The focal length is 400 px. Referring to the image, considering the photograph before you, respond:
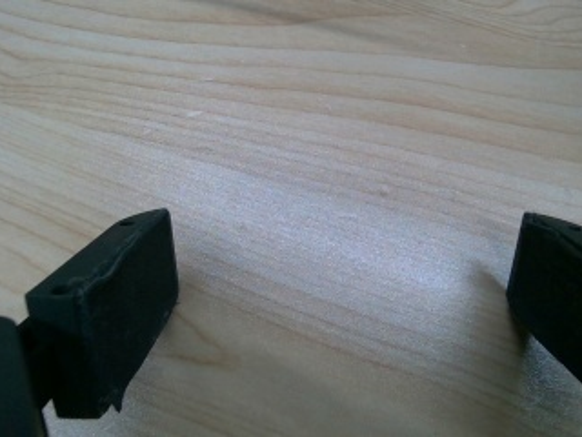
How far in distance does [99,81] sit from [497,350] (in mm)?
145

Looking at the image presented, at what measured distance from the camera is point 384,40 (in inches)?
5.48

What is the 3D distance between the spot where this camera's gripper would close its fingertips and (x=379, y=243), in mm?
12

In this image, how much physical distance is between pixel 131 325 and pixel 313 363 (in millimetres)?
42

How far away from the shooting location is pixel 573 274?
66 millimetres

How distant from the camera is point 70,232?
111mm

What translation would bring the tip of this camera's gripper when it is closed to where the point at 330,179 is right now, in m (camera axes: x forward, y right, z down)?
(0.003, -0.002, -0.018)

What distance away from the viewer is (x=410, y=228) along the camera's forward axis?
0.107 meters

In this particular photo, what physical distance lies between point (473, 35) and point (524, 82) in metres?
0.026

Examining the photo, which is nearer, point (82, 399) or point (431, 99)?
point (82, 399)

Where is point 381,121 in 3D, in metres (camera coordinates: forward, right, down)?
(0.124, 0.029, -0.031)

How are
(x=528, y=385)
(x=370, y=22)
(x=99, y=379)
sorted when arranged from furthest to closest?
(x=370, y=22) → (x=528, y=385) → (x=99, y=379)

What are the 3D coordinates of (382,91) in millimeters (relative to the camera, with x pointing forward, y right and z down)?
(129, 30, -42)

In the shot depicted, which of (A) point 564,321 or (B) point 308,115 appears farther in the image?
(B) point 308,115

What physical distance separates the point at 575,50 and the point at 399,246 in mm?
102

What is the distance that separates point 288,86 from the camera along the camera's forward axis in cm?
13.2

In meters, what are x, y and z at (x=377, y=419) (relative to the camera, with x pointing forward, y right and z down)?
(0.087, 0.019, 0.045)

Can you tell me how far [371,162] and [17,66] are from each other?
127 millimetres

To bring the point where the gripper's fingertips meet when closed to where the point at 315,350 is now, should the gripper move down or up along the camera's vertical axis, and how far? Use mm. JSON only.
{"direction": "down", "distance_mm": 25}

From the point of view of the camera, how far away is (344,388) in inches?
3.56

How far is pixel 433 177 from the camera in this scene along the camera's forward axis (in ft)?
0.373

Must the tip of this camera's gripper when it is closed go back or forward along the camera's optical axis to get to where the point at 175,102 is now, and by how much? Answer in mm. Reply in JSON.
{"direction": "forward", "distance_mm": 18}

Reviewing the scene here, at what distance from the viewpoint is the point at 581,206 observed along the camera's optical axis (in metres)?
0.108

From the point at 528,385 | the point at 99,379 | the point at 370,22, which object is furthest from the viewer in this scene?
the point at 370,22

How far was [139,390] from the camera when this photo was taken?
9.3cm

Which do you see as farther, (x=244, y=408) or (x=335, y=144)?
(x=335, y=144)
